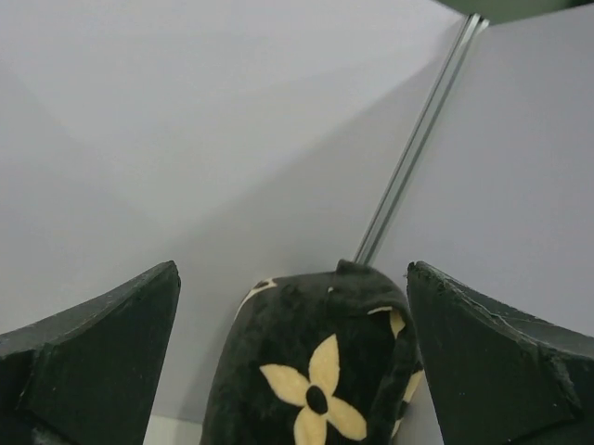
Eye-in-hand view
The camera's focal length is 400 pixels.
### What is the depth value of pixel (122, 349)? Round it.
Somewhere near 10 cm.

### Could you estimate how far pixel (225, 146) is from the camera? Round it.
That's 70 cm.

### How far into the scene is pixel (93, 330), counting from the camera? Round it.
The depth is 9 cm.

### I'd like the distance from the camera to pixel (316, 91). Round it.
About 70 cm.

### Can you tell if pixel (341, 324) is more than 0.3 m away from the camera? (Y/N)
Y.

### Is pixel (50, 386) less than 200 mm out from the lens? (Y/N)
Y.

